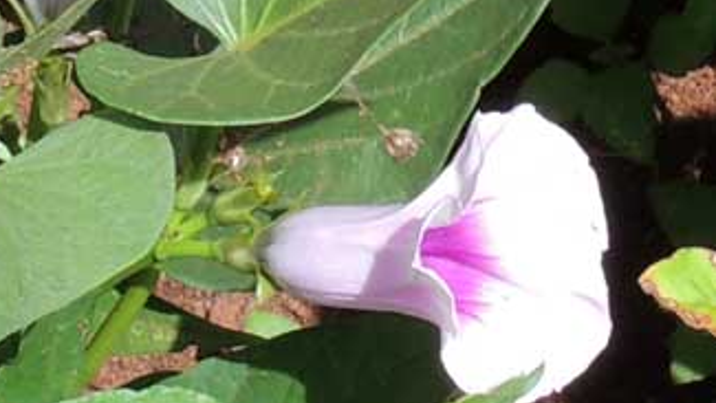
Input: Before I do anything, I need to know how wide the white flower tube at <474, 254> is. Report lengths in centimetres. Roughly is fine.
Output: 4 centimeters wide.
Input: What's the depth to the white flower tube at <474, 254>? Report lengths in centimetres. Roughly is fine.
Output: It's 46 centimeters away.
